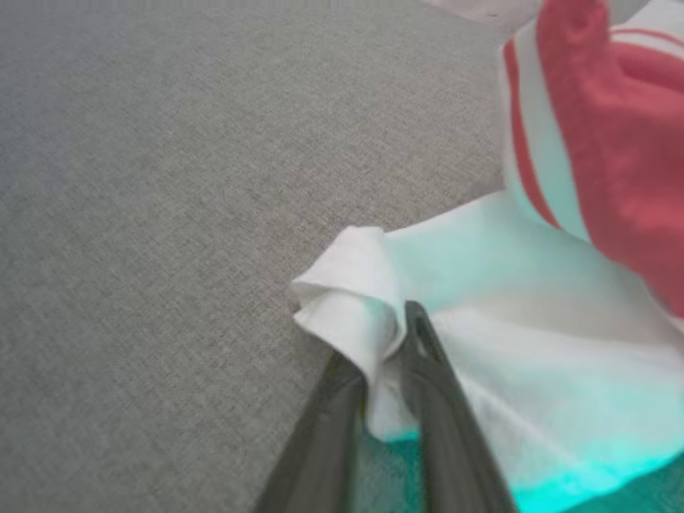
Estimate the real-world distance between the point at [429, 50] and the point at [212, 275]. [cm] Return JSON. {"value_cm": 16.7}
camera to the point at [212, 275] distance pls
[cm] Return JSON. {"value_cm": 11.4}
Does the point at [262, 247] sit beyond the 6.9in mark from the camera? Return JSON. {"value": false}
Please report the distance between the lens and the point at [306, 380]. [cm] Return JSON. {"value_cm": 9.1}
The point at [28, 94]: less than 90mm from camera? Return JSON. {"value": false}
